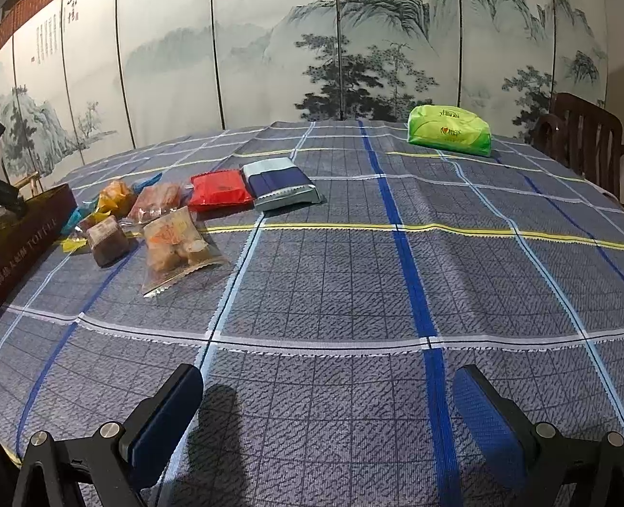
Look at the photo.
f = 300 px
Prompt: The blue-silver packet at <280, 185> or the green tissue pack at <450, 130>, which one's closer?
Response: blue-silver packet

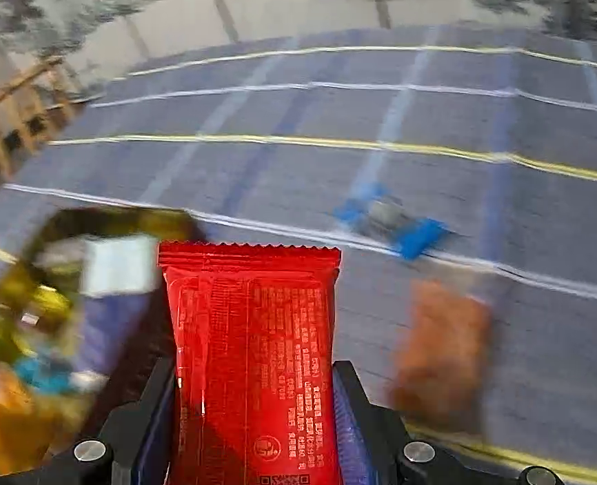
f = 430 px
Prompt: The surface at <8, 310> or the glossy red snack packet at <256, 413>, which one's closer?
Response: glossy red snack packet at <256, 413>

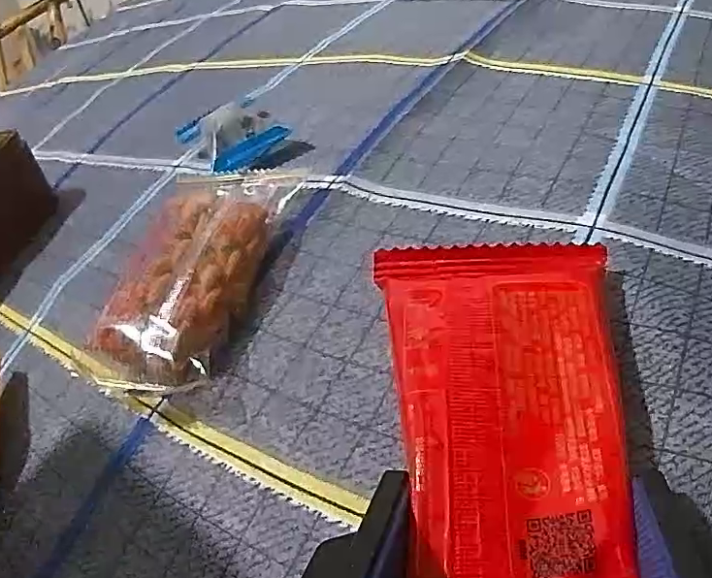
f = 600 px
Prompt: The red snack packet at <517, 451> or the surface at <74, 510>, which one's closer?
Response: red snack packet at <517, 451>

